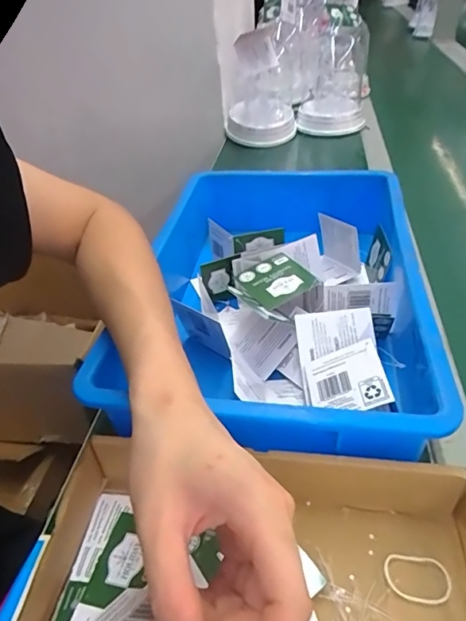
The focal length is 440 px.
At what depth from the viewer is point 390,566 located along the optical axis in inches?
11.64

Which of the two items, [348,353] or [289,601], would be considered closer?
[289,601]

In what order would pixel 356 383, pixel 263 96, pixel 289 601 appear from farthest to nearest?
1. pixel 263 96
2. pixel 356 383
3. pixel 289 601

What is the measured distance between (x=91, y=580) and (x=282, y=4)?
127.1 cm

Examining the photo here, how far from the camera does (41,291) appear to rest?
135.1 cm

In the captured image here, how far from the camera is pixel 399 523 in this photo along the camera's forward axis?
1.056 ft

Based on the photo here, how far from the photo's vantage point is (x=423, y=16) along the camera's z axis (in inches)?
71.96

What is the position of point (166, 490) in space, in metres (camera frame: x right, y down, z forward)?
(-0.031, 0.085, 0.211)

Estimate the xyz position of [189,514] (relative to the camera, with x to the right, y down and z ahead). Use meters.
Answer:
(-0.020, 0.096, 0.207)

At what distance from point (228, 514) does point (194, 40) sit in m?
0.93

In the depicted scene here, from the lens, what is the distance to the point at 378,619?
0.892 ft

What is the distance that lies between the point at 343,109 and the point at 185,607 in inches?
39.66

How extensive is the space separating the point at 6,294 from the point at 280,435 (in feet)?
4.17

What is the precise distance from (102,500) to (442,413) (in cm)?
25.9

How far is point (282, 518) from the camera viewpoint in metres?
0.19

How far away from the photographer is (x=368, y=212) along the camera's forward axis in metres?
0.59

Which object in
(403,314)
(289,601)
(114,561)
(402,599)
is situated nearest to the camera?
(289,601)

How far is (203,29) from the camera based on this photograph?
0.86m

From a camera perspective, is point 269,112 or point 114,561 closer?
point 114,561

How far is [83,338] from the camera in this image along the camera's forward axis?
1.23 metres

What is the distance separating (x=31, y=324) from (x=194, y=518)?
112.7cm

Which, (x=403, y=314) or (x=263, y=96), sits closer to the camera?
(x=403, y=314)

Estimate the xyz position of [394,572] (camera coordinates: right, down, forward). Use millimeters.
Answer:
(107, 173, 292)
